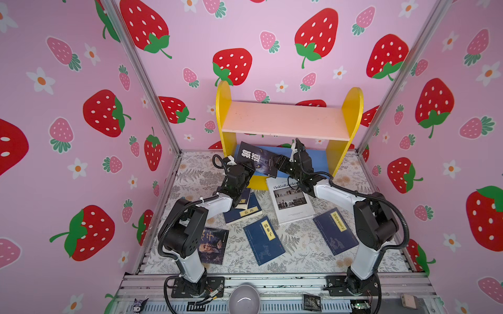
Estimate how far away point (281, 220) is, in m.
0.899
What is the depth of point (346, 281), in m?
0.746
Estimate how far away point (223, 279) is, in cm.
76.9
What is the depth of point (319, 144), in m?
1.247
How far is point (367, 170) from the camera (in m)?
1.201
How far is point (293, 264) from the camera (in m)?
0.810
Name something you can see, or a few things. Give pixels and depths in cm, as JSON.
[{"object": "yellow wooden bookshelf", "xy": [234, 118], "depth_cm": 79.3}, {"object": "navy book right side", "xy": [331, 225], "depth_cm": 90.6}]
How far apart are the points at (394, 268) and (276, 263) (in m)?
0.491
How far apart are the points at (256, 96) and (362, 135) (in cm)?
71.3
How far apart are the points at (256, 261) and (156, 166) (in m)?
0.729
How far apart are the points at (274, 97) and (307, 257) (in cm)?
79.0
